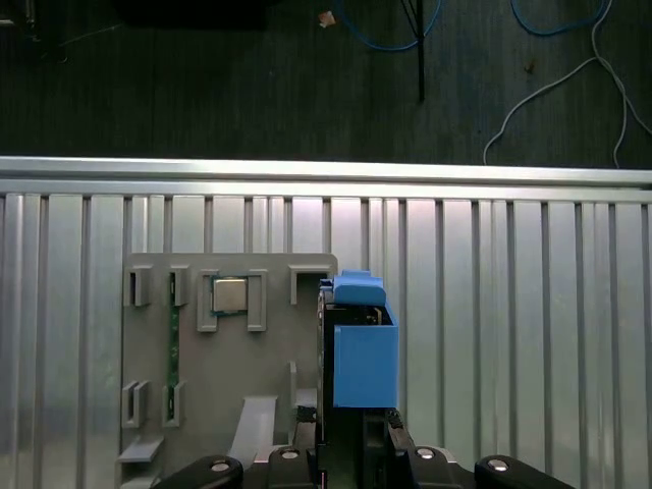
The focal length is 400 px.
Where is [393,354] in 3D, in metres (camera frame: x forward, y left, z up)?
(0.118, -0.020, -0.031)

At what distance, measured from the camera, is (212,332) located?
0.388 metres

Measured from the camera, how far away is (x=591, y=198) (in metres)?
0.438

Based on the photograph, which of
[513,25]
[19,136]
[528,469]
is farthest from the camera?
[513,25]

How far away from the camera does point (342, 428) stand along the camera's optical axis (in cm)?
12.2

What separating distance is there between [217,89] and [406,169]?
3.252ft

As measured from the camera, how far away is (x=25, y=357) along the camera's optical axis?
0.379m

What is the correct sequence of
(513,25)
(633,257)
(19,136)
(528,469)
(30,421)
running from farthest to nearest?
(513,25), (19,136), (633,257), (30,421), (528,469)

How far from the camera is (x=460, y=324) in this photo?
420 mm

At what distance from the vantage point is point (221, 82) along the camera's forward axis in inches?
48.28

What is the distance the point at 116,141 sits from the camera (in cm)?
119.1

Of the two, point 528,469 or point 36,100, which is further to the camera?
point 36,100

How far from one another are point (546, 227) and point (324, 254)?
246 millimetres

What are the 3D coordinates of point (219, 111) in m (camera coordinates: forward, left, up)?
(1.220, 0.325, 0.418)

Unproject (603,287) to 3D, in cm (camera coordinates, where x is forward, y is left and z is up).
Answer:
(43.5, -30.3, -4.2)

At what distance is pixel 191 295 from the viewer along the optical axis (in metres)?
0.386

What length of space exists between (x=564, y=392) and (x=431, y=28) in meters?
1.237

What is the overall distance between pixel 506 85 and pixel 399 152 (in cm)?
43.5

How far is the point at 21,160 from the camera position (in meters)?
0.385

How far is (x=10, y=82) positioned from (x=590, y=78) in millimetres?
1829

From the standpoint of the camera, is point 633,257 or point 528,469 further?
point 633,257

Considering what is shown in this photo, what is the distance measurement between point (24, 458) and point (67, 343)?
114mm

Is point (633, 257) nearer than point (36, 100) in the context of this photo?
Yes
